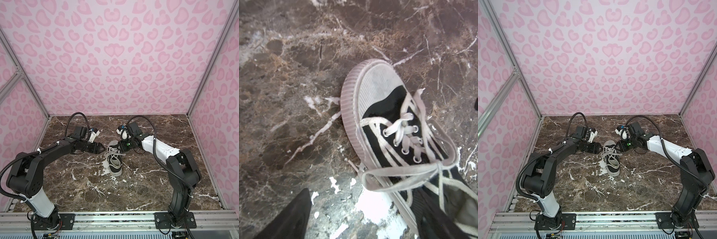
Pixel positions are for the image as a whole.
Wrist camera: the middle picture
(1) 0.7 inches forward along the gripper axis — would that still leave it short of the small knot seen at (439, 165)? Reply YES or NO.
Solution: YES.
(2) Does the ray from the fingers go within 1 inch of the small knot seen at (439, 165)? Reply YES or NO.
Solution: NO.
